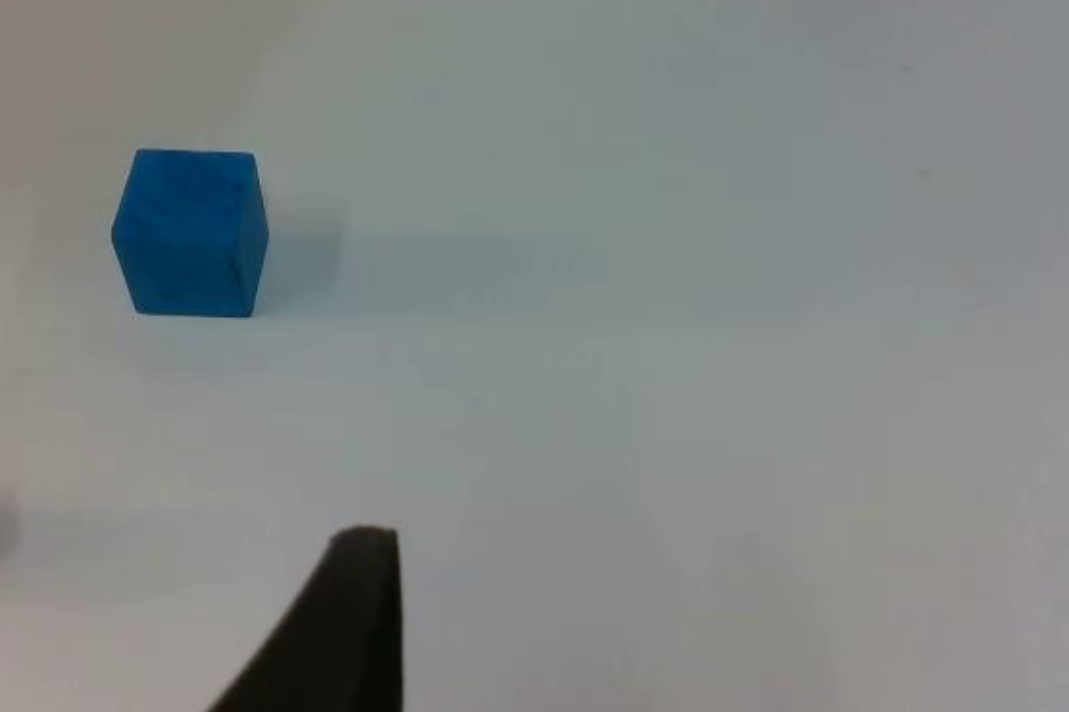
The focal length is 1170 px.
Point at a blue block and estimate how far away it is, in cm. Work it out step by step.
Location: (191, 233)
Edge pixels: (187, 315), (193, 152)
Apparent size = √((193 - 187)² + (315 - 152)²) = 163 px
Real size ≈ 6.8 cm
Depth = focal length × real size / apparent size = 1170 × 6.8 / 163 = 48.8 cm
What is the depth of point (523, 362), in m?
0.48
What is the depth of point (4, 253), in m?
0.52
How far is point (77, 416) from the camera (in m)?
0.46
